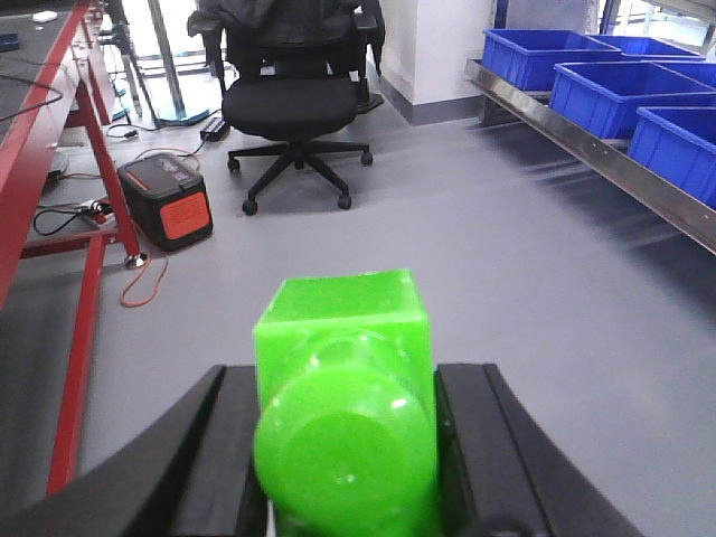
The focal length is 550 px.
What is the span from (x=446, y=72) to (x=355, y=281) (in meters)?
2.636

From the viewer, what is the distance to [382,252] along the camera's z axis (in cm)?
193.8

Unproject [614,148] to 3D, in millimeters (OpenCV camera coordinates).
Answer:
(843, -306, 1746)

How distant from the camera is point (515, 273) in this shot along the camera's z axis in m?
1.822

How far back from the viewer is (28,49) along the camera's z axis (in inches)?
56.23

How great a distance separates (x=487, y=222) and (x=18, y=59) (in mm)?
1534

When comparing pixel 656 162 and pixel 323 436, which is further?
pixel 656 162

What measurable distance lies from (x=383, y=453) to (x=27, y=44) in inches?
67.26

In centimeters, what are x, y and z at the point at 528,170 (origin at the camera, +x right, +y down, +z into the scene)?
(77.4, -31.7, 234.1)

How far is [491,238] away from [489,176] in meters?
0.436

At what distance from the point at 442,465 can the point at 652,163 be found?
5.917 ft

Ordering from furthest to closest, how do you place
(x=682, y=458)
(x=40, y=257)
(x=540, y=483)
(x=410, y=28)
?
(x=410, y=28), (x=40, y=257), (x=682, y=458), (x=540, y=483)

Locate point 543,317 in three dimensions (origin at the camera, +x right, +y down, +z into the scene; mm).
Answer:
(591, 211, 1661)

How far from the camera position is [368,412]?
82mm

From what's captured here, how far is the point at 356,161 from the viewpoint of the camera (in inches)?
97.03

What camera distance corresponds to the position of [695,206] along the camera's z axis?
1.491 meters

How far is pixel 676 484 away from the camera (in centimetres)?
124.0

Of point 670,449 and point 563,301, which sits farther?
point 563,301

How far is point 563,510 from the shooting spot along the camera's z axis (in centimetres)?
7.1

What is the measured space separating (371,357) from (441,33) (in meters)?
2.597

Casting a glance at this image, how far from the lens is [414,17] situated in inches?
96.12

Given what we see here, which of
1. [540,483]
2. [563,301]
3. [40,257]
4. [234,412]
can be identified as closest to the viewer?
[540,483]

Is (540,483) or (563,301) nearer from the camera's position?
(540,483)
